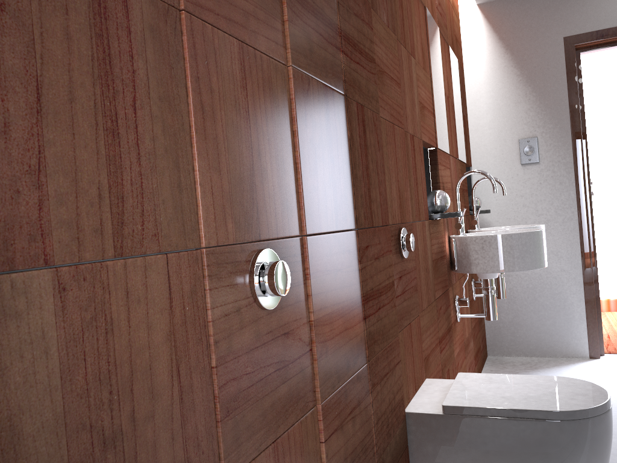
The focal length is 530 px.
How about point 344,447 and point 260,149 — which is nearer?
point 260,149

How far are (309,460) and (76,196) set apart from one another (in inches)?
25.9

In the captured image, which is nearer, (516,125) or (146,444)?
(146,444)

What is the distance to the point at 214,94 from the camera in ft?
2.50

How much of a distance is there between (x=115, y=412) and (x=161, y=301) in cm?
13

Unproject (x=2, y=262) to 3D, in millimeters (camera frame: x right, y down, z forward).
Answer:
(-258, 26, 452)

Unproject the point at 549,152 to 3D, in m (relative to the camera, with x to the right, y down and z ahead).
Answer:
(0.49, -0.16, 1.09)

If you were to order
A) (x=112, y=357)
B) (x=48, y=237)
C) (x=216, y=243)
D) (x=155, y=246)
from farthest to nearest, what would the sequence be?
1. (x=216, y=243)
2. (x=155, y=246)
3. (x=112, y=357)
4. (x=48, y=237)

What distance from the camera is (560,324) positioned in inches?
43.2

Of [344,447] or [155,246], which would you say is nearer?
[155,246]

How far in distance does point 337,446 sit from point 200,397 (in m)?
0.47

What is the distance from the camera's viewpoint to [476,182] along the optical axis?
1154 mm

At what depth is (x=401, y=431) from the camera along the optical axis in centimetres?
125

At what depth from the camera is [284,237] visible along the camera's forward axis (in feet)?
3.07

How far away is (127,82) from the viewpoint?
1.99 ft

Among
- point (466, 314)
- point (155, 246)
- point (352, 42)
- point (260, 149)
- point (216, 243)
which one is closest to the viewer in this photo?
point (155, 246)

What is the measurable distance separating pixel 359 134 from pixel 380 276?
0.34 m

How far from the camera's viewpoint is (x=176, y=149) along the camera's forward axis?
2.23 feet

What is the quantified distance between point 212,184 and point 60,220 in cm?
26

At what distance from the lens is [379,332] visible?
1.26m

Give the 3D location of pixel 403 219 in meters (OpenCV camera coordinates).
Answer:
(0.22, -0.03, 1.22)

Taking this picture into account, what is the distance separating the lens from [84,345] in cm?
52

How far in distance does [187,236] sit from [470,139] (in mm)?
719
